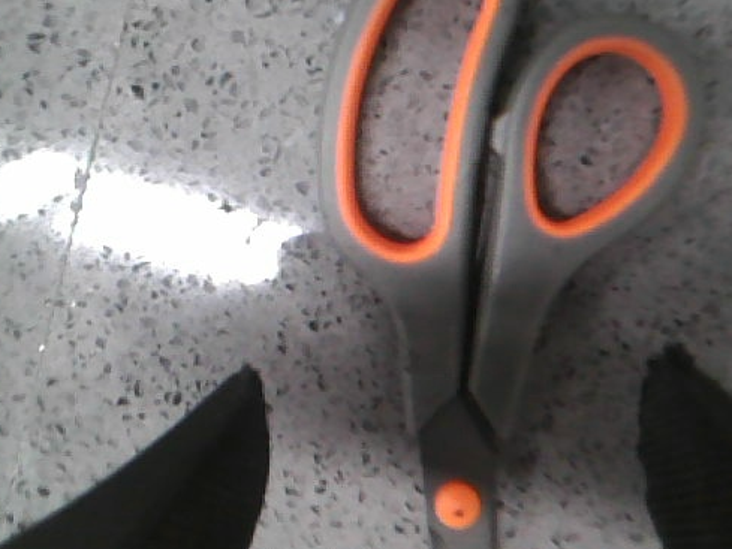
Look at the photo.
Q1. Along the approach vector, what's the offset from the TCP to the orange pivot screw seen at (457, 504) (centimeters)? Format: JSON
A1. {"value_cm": 3.0}

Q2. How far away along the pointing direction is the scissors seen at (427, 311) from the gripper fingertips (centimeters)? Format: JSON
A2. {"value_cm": 4.3}

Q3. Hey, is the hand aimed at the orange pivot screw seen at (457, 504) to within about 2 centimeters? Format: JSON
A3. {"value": false}

